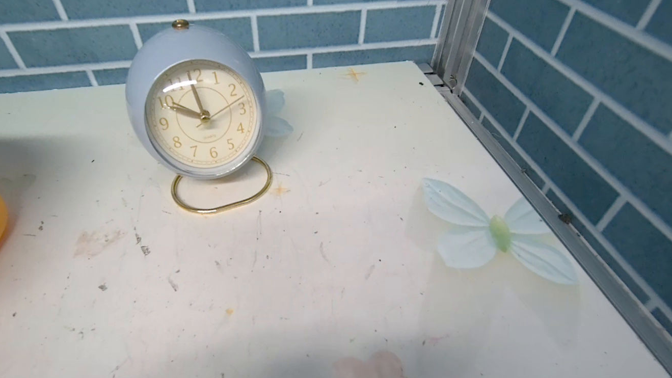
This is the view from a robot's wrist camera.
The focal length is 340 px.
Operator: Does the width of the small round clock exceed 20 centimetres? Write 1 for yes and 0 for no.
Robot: 0
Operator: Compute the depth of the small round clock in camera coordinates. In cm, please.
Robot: ~21.3 centimetres
